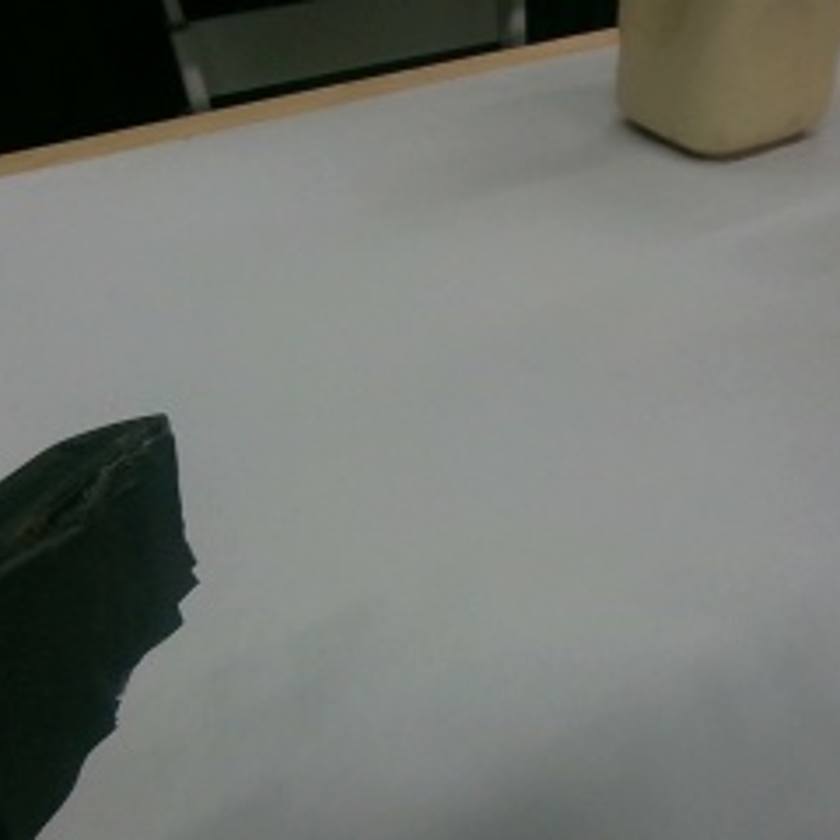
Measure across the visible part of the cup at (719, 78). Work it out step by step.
Actual size: about 9.8 cm
Opposite edges: (617, 78), (834, 78)
Size in the image = 834 - 617 = 217 px
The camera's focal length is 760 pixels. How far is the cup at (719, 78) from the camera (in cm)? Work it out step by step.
Distance = focal length * actual size / size in the image = 760 * 9.8 / 217 = 34.3 cm
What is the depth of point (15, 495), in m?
0.070
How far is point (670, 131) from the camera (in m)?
0.355
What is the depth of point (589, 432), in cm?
21.6
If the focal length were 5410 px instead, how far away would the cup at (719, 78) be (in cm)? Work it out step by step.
Distance = focal length * actual size / size in the image = 5410 * 9.8 / 217 = 244.3 cm
